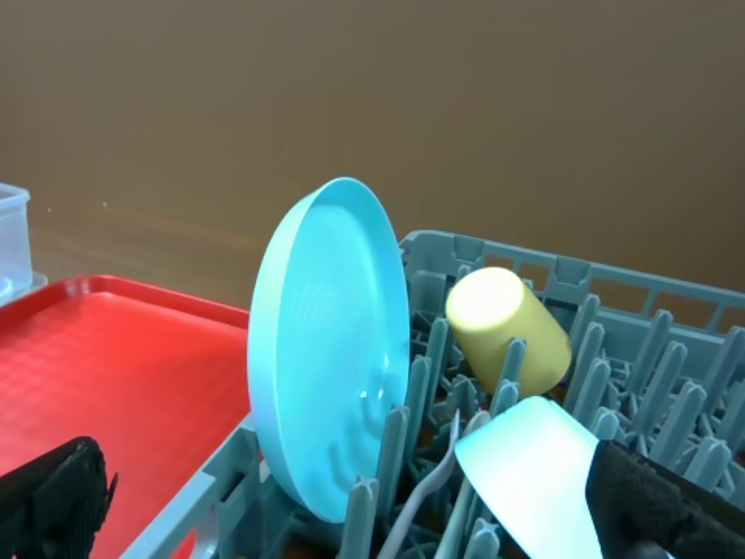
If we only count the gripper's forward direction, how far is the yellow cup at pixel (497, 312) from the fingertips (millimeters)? I'd say 222 mm.
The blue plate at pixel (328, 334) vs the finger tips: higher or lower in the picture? In the picture, the blue plate at pixel (328, 334) appears higher than the finger tips.
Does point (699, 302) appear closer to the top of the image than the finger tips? Yes.
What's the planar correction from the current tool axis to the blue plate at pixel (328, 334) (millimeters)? Aligning the claw with the blue plate at pixel (328, 334) in gripper coordinates takes 12 mm left and 85 mm down.
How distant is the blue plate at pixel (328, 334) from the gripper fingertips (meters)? The blue plate at pixel (328, 334) is 0.207 m away.
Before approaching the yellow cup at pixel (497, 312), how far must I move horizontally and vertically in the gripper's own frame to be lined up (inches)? To center the yellow cup at pixel (497, 312) on the tool axis, the gripper moves 3.9 in right and 3.4 in down.
